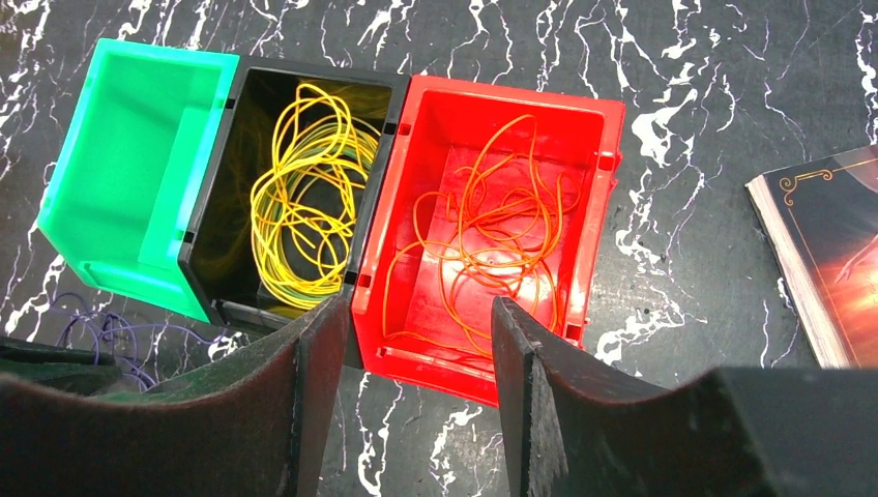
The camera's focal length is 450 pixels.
Input: How far in the gripper's pointing direction does the black bin seen at x=217, y=264 lie beyond the fingertips, in cm? Answer in JSON.
Output: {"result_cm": 10.6}
Input: How far must the jaws travel forward to reach the level of the green plastic bin seen at x=138, y=144, in cm? Answer in JSON.
Output: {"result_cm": 21.3}
Input: camera to the book seen at x=815, y=197 distance pls
(in cm) Answer in JSON.
Output: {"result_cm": 26.1}
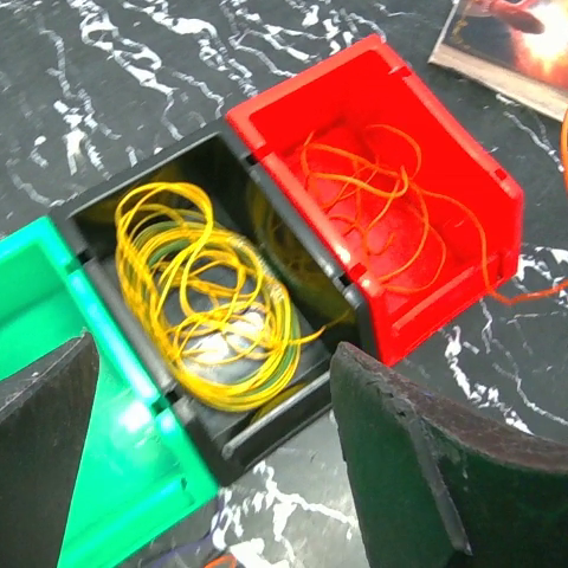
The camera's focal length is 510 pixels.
Input: How far in the gripper's pointing direction does the book seen at x=528, y=46 lie beyond the fingertips, in cm? Answer in JSON.
Output: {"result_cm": 33.5}
Input: How far must the jaws travel forward to reach the level of the red plastic bin seen at x=361, y=91, in cm? Answer in JSON.
Output: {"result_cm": 25.6}
